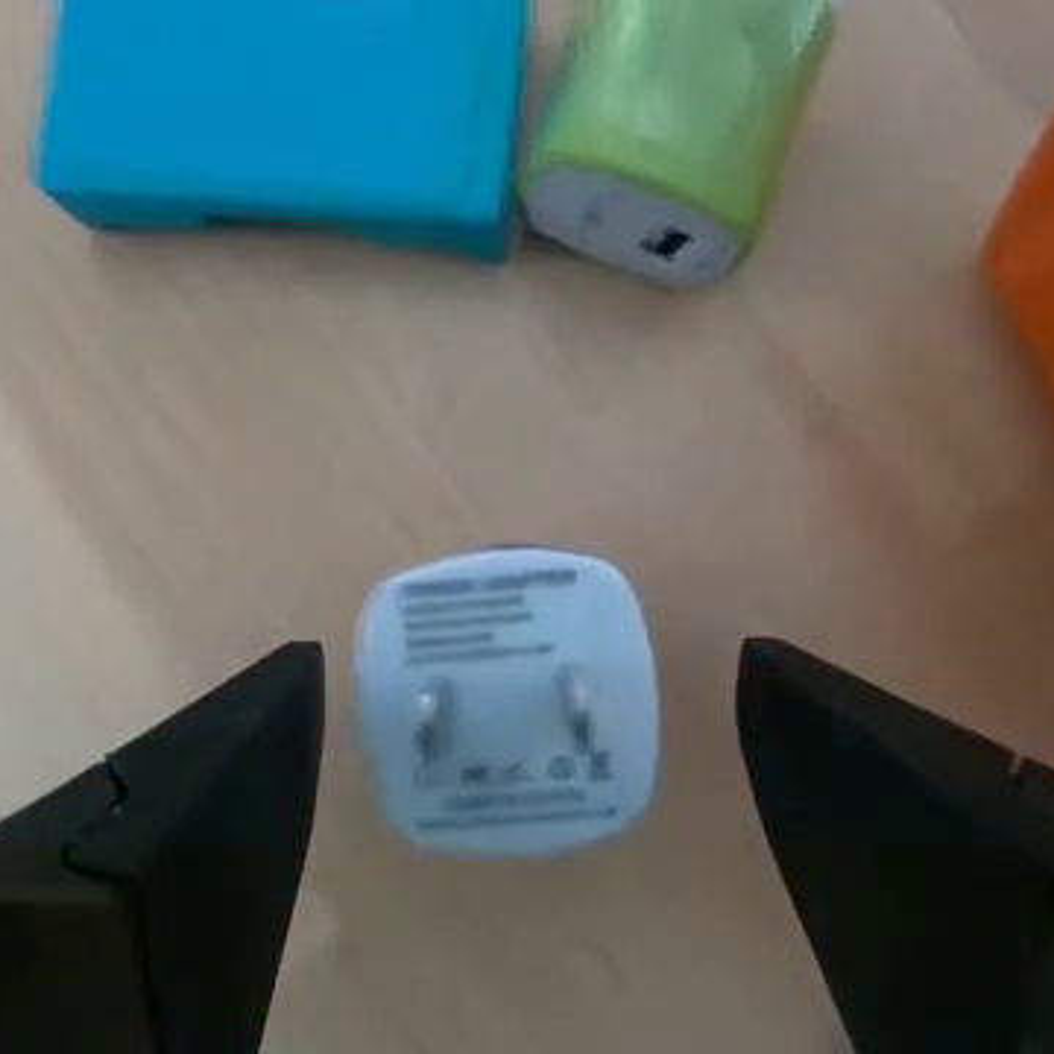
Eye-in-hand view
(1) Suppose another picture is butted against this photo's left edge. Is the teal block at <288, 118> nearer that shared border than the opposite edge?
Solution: yes
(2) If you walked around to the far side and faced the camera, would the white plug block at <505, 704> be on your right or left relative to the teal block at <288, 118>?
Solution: left
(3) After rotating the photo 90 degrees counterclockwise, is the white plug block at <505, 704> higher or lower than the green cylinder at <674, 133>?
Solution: lower
